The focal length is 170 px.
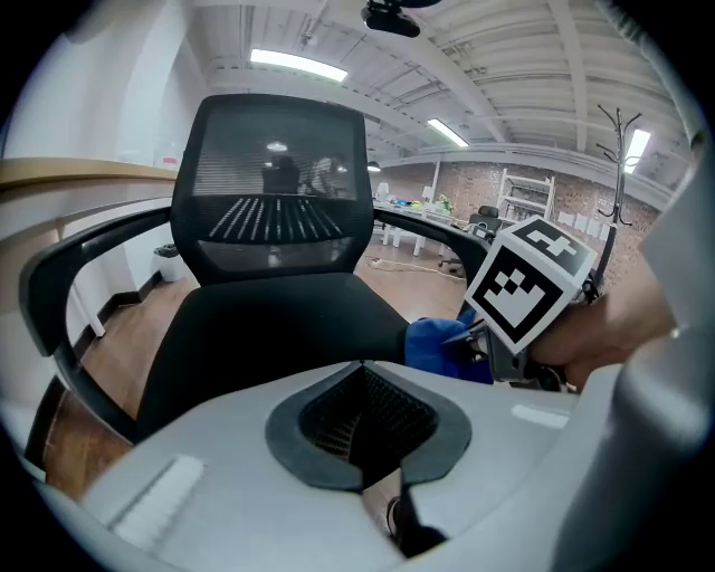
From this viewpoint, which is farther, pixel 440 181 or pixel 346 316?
pixel 440 181

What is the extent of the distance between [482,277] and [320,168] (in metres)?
0.440

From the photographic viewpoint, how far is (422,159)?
4.328 metres

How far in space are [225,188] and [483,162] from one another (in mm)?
5212

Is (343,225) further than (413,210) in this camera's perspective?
No

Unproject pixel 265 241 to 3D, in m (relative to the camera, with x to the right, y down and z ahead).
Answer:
(-0.228, -0.096, 0.377)

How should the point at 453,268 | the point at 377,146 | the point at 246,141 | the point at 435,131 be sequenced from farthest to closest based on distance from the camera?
the point at 377,146 > the point at 435,131 > the point at 453,268 > the point at 246,141

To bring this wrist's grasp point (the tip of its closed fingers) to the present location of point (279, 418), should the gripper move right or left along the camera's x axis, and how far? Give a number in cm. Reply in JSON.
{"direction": "left", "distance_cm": 3.8}

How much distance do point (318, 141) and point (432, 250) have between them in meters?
3.388

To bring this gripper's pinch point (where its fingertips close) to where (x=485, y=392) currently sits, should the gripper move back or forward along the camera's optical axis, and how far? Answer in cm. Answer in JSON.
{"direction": "back", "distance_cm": 5.2}

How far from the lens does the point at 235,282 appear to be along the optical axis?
389mm

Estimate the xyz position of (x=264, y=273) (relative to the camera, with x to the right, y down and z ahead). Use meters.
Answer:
(-0.256, -0.021, 0.423)

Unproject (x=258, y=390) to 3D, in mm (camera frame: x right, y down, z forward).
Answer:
(-49, 54, 68)

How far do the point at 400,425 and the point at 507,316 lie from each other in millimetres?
102

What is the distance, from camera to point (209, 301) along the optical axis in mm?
309

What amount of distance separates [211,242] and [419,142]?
17.994 feet

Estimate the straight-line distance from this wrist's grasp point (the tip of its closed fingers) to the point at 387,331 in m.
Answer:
0.233

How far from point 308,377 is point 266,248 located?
38.7 centimetres

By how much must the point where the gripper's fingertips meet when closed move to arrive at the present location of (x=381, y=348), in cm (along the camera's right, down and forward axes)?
(3.4, 6.9, 18.3)

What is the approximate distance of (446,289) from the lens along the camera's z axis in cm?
166.5

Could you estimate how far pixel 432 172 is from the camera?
422.2 cm

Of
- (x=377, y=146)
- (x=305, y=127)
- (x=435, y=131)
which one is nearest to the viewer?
(x=305, y=127)

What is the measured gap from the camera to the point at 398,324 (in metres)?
0.352

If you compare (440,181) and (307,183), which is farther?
(440,181)

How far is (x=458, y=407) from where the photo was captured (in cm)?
5.3

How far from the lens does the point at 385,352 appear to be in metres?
0.285

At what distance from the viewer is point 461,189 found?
3771 millimetres
